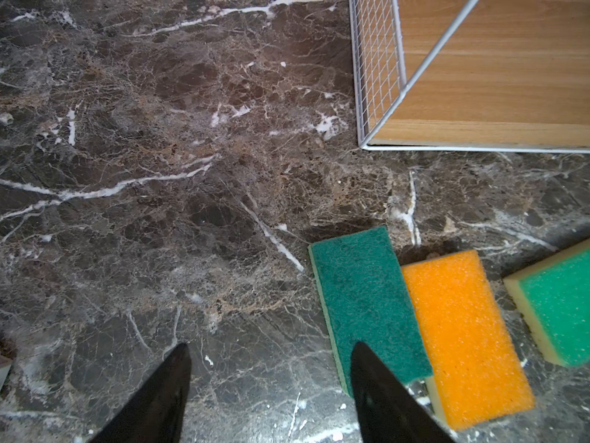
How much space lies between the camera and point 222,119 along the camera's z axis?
25.5cm

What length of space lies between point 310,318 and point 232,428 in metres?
0.103

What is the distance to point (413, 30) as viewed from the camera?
0.939 feet

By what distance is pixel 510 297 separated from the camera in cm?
25.3

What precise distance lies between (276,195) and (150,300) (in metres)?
0.148

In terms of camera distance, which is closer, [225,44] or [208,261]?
[208,261]

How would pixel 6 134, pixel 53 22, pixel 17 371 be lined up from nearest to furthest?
pixel 17 371 → pixel 6 134 → pixel 53 22

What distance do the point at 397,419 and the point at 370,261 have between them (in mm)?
161

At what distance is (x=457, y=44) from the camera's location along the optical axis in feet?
0.946

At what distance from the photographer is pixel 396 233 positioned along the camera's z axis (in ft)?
0.831

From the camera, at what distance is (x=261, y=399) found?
21.0cm

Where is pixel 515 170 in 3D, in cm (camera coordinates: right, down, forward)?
(22.5, -5.0, 28.1)

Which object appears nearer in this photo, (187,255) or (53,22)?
(187,255)

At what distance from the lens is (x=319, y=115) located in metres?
0.269

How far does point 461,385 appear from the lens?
0.213 m

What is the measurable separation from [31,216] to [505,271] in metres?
0.455

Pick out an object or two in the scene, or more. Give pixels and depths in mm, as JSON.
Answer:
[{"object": "dark green sponge", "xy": [362, 299], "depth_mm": 216}, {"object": "bottom board", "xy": [515, 77], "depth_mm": 287}]

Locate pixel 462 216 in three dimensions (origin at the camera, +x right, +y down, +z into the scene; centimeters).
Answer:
(16.3, -0.5, 26.5)
